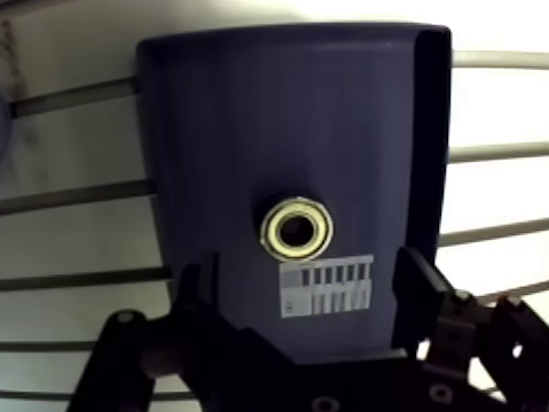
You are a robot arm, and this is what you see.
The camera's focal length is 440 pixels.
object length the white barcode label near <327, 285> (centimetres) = 5.0
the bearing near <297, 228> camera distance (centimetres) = 21.0
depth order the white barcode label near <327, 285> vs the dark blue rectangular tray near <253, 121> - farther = white barcode label
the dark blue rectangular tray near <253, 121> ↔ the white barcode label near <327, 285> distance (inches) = 3.8
